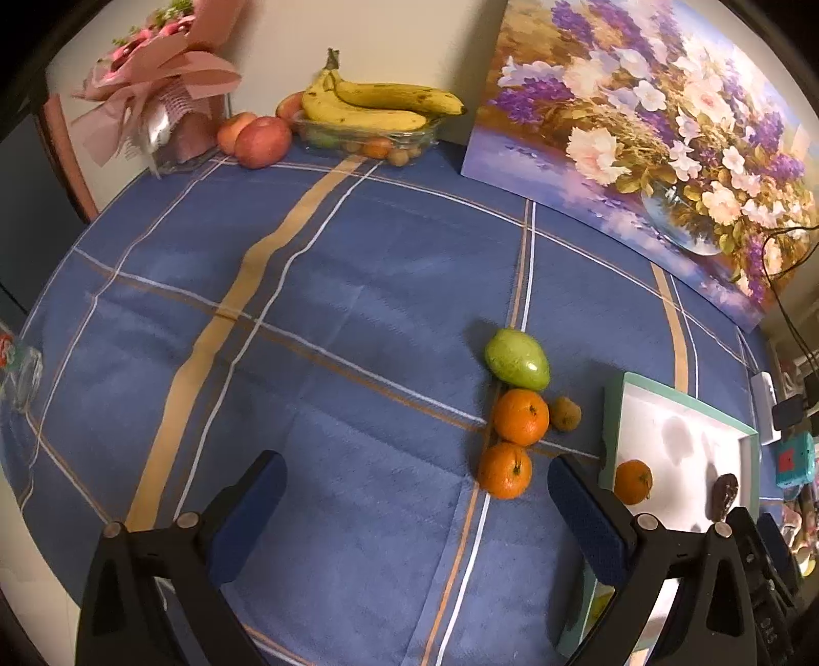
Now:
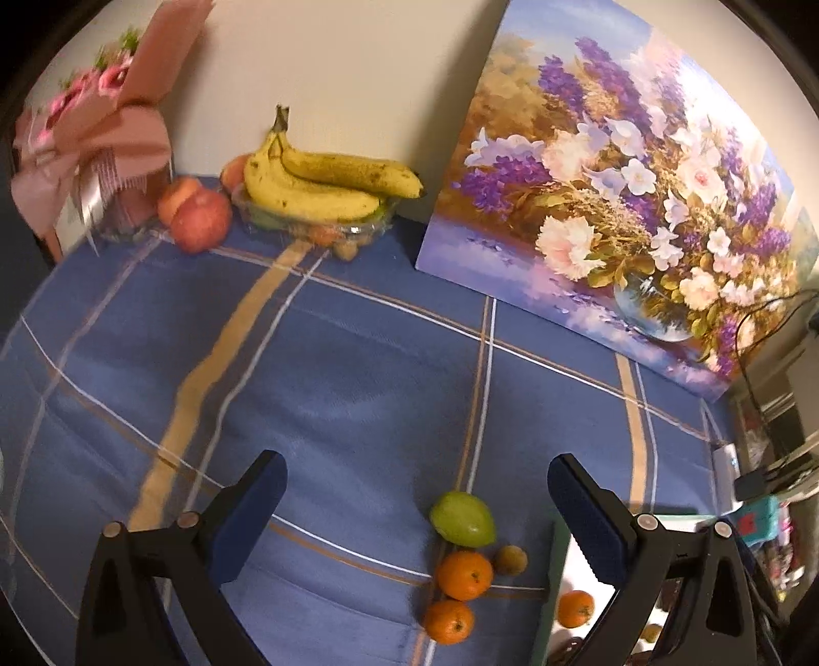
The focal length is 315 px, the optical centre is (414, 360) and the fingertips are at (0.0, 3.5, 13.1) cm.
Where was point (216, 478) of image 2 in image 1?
[274, 322]
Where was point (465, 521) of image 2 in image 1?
[520, 356]
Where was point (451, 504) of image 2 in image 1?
[506, 337]
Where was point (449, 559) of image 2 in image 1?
[504, 397]
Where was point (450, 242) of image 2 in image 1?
[491, 150]
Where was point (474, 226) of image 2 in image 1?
[511, 136]
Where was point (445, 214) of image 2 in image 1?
[485, 125]
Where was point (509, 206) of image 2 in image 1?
[539, 118]
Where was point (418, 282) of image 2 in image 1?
[465, 184]
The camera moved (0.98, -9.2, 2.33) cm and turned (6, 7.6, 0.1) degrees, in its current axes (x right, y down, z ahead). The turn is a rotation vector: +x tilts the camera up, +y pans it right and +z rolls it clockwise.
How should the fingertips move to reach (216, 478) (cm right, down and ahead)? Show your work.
In image 1: (274, 322)
Lens distortion: too large to triangulate
Depth by eye ≈ 18.7 cm
Right of the camera ≈ -14.6 cm
Down from the camera ≈ 8.7 cm
Offset = (right, down, depth) − fingertips = (-14.6, 8.7, 18.7) − (0.0, 3.5, 13.1) = (-14.6, 5.2, 5.6) cm
Between the fingers? no
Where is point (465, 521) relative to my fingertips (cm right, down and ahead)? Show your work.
In image 1: (520, 356)
Lens distortion: too large to triangulate
Depth by eye ≈ 18.9 cm
Right of the camera ≈ 3.4 cm
Down from the camera ≈ 10.8 cm
Offset = (right, down, depth) − fingertips = (3.4, 10.8, 18.9) − (0.0, 3.5, 13.1) = (3.4, 7.3, 5.8) cm
Between the fingers? no
